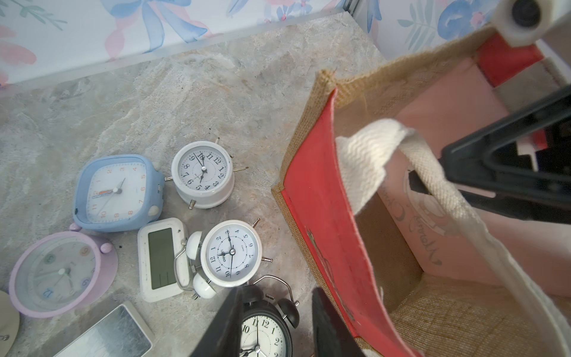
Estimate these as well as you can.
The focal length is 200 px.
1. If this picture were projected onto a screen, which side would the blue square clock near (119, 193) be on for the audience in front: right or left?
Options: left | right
left
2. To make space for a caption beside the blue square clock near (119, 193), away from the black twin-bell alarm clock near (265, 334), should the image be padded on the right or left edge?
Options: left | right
left
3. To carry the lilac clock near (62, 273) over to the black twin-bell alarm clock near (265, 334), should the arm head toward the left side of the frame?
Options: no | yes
no
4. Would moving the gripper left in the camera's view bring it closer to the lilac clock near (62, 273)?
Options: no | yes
yes
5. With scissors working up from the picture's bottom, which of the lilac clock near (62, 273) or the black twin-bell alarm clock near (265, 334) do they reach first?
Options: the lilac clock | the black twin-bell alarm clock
the black twin-bell alarm clock
